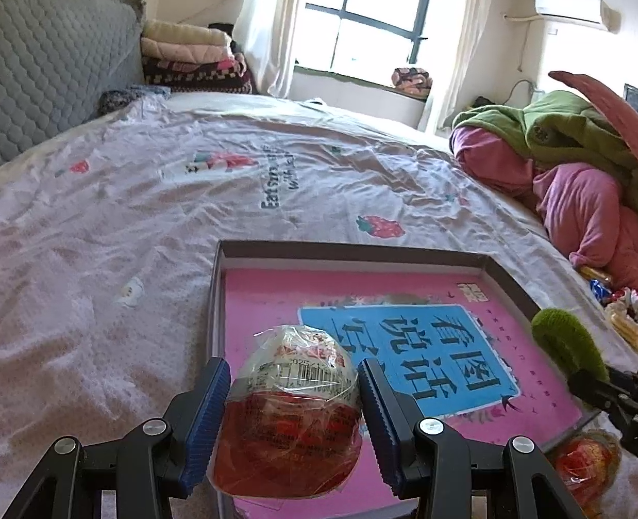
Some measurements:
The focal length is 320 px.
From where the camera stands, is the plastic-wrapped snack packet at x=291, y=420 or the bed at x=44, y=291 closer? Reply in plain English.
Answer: Between the bed at x=44, y=291 and the plastic-wrapped snack packet at x=291, y=420, the nearer to the camera turns out to be the plastic-wrapped snack packet.
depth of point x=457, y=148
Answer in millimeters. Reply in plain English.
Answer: The z-distance from the camera to point x=457, y=148 is 939 mm.
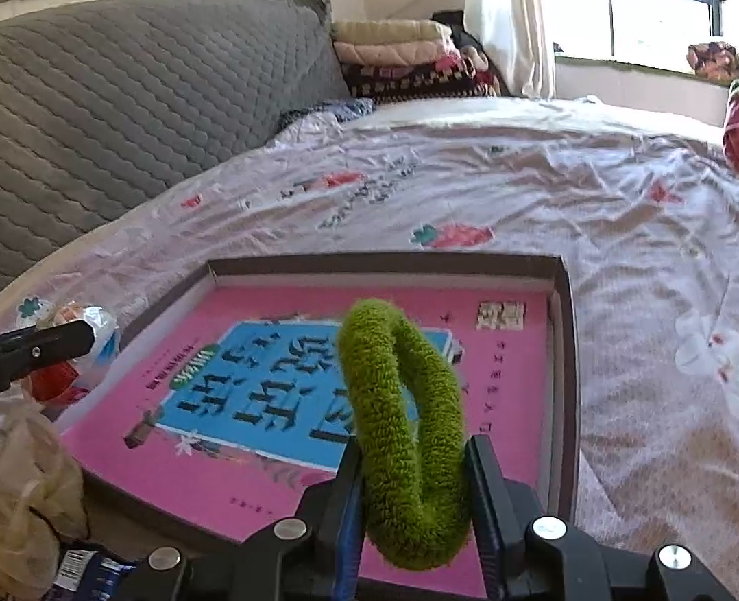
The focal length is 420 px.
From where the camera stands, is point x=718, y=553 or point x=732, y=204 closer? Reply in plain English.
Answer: Between point x=732, y=204 and point x=718, y=553, the nearer to the camera turns out to be point x=718, y=553.
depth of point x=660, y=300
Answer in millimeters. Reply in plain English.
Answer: The z-distance from the camera to point x=660, y=300 is 249 mm.
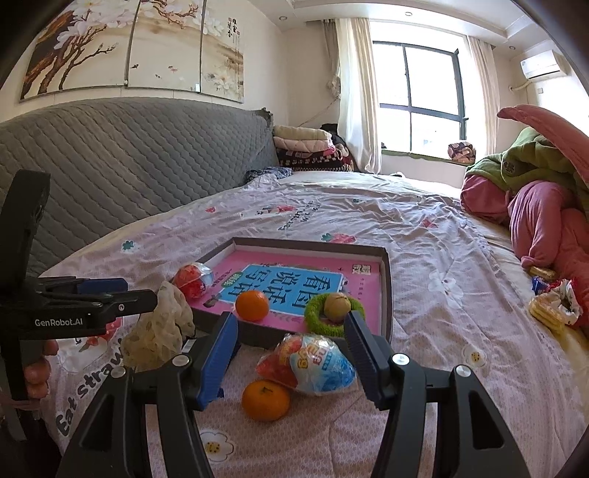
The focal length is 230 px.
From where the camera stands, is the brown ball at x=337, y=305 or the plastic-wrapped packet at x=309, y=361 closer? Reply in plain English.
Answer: Between the plastic-wrapped packet at x=309, y=361 and the brown ball at x=337, y=305, the nearer to the camera turns out to be the plastic-wrapped packet.
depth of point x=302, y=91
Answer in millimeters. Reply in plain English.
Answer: The z-distance from the camera to point x=302, y=91 is 2347 mm.
